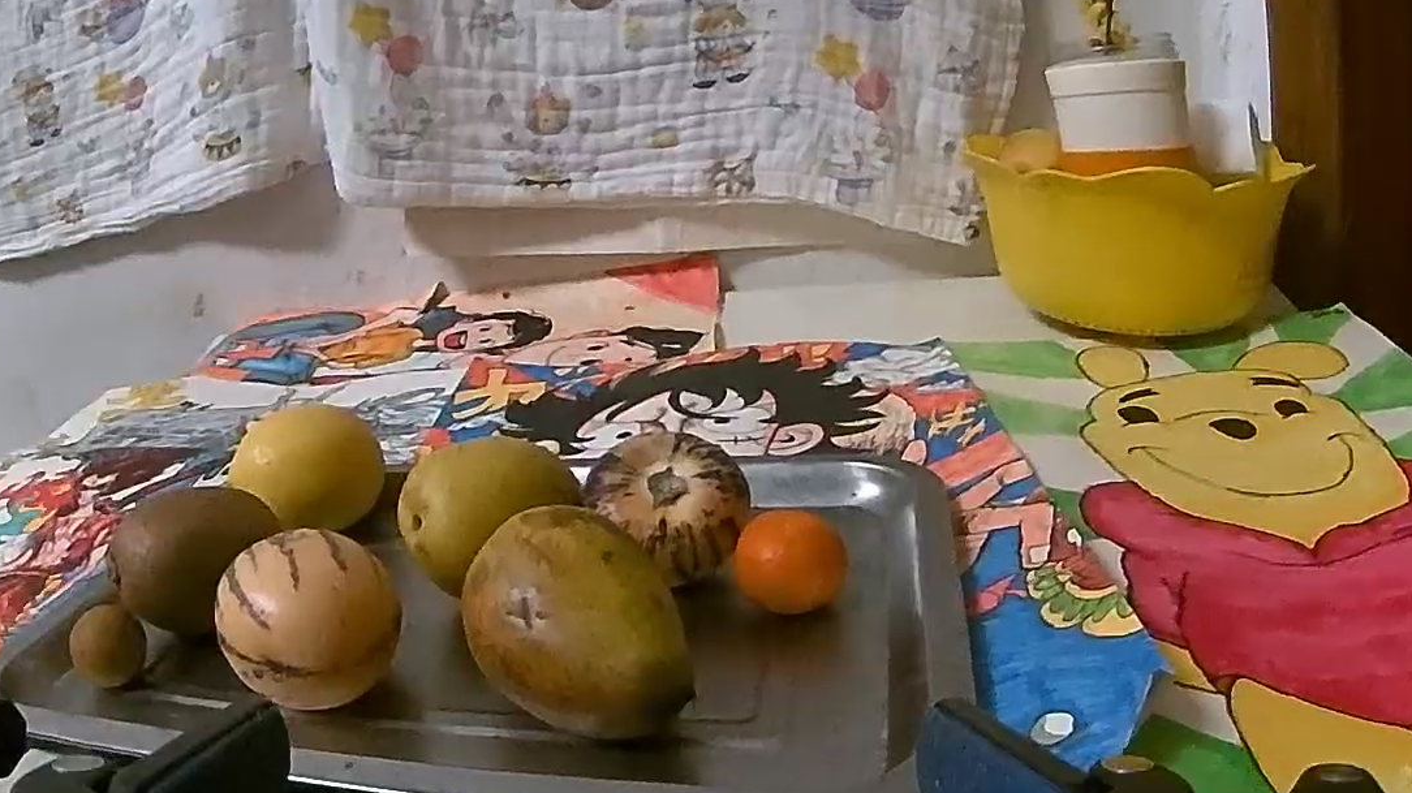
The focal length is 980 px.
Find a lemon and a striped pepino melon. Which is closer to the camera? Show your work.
Lemon: at (308, 465), depth ≈ 36.1 cm
Striped pepino melon: at (308, 619), depth ≈ 24.4 cm
Compare the depths: 24.4 < 36.1
Answer: striped pepino melon
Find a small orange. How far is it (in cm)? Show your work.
Location: (790, 563)
Endpoints: (730, 563), (847, 563)
Apparent size = 847 - 730 = 117 px
True size ≈ 3.5 cm
Distance from the camera = focal length * true size / apparent size = 980 * 3.5 / 117 = 29.3 cm
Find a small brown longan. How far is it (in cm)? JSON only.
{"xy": [106, 645], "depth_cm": 28.1}
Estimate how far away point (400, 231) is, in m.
0.69
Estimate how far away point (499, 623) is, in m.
0.23
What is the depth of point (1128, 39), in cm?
42.8
